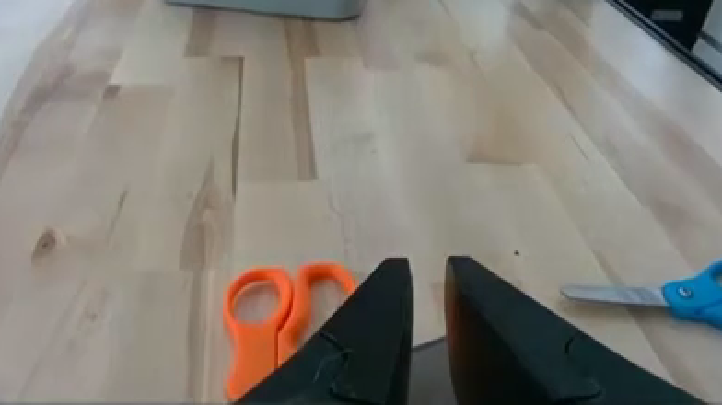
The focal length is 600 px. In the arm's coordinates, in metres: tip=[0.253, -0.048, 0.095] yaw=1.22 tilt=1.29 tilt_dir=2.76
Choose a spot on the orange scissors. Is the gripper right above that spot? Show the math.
Orange scissors: pixel (279, 321)
Spot straight below the gripper: below the picture
Offset right in the picture ≈ -0.039 m
Offset up in the picture ≈ 0.080 m
Picture right, in the arm's axes = (cos(yaw), sin(yaw)) = (cos(1.22), sin(1.22)) = (0.344, 0.939)
Picture up, in the arm's axes = (-sin(yaw), cos(yaw)) = (-0.939, 0.344)
Move = offset right · picture right + offset up · picture up = -0.039 · (0.344, 0.939) + 0.080 · (-0.939, 0.344) = (-0.089, -0.009) m
New position = tip + move = (0.253, -0.048) + (-0.089, -0.009) = (0.164, -0.057) m
Length of the move = √((-0.089)² + (-0.009)²) = 0.089 m
Lined up (within 0.02 m)? 0.089 ≥ 0.02, so no
